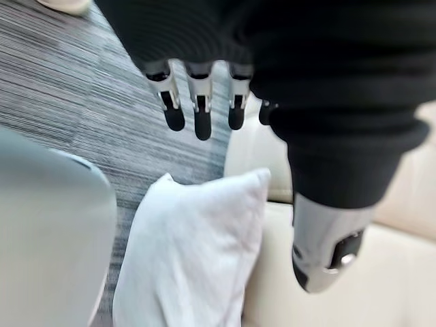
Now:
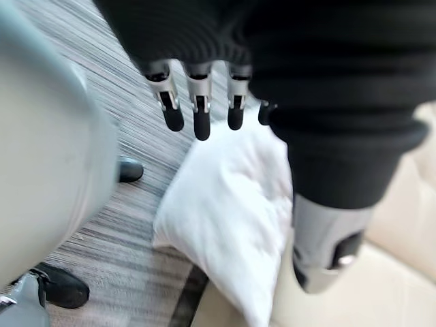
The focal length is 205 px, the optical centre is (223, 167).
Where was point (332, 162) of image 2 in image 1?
on the gripper
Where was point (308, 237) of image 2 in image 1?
on the gripper
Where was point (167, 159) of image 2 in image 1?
[126, 162]
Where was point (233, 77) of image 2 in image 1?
on the gripper
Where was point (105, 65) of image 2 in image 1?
[30, 70]
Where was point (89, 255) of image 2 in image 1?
hidden
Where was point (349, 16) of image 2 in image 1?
on the gripper
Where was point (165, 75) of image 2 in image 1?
on the gripper
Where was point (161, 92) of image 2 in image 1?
on the gripper
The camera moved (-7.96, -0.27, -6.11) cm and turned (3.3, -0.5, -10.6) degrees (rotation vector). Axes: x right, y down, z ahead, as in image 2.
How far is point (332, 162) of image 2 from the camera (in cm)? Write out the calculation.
Match in image 1: it moves with the camera, so can't triangulate
Estimated depth: about 5.6 cm
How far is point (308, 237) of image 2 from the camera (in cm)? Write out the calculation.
Match in image 1: it moves with the camera, so can't triangulate
Estimated depth: about 7.4 cm
